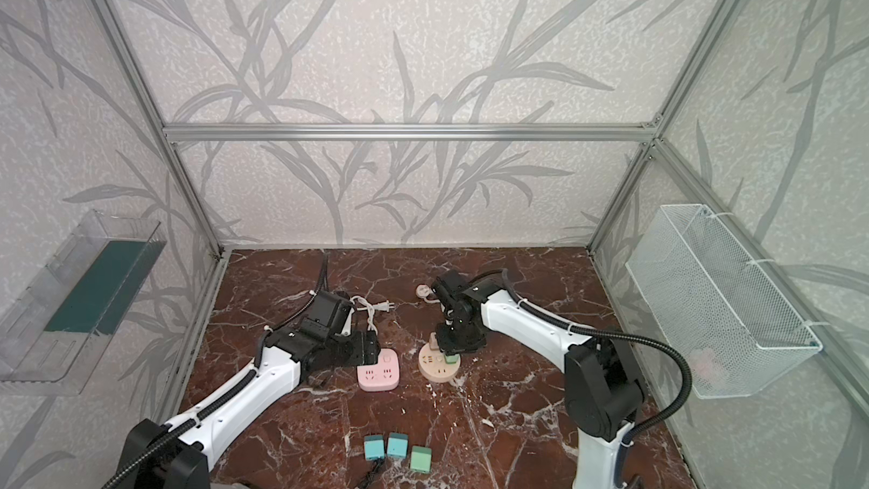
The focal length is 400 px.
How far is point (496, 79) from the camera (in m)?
0.900
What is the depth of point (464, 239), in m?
1.273
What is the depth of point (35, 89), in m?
0.646
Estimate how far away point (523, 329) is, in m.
0.607
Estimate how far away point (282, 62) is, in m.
0.867
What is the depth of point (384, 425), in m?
0.886
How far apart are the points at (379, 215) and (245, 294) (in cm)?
45.3
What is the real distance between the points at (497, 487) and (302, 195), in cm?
88.1
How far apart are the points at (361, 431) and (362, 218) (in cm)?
62.3
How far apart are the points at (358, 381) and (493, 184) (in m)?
0.657
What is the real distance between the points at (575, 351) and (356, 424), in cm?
54.1
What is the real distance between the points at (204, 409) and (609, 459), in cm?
55.5
